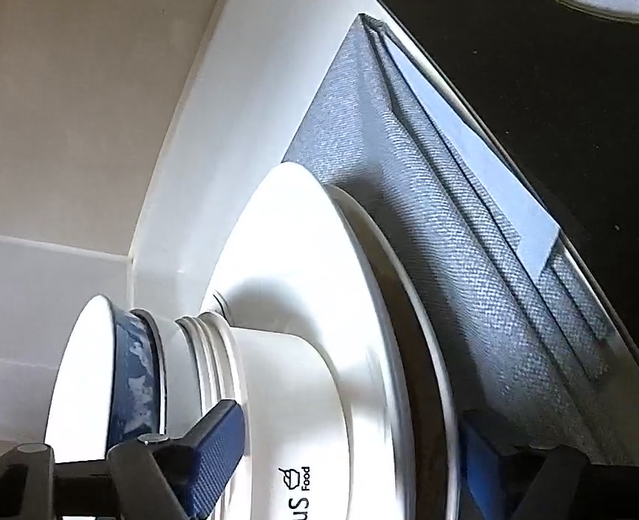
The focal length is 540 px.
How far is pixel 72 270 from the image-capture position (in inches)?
22.16

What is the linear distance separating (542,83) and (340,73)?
16.1 cm

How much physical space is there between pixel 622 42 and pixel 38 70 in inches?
18.01

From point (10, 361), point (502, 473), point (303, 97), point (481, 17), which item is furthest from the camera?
point (10, 361)

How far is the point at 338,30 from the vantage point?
341mm

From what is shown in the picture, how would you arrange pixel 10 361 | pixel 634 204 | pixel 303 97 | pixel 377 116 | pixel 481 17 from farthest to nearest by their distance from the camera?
pixel 10 361, pixel 303 97, pixel 377 116, pixel 481 17, pixel 634 204

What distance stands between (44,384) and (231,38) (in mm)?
373

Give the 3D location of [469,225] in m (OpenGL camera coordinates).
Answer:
(0.053, 0.012, -0.189)

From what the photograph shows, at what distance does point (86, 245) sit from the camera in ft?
1.877

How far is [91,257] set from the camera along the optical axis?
583 mm

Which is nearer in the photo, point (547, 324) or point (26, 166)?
point (547, 324)

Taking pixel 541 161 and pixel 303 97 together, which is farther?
pixel 303 97

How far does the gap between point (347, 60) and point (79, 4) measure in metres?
0.255

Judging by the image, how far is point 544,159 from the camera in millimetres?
165

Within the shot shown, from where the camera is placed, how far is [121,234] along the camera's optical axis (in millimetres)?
574

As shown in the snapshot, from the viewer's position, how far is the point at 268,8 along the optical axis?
1.376 ft

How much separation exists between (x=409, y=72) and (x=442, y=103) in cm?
3.7

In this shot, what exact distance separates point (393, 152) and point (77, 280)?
439 millimetres

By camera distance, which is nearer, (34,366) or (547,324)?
(547,324)

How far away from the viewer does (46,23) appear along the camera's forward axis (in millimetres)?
397

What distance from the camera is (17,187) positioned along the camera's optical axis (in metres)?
0.499

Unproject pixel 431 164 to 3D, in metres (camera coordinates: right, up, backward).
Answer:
(0.045, 0.039, -0.218)

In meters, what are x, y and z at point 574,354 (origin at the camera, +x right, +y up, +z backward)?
(0.071, -0.026, -0.141)
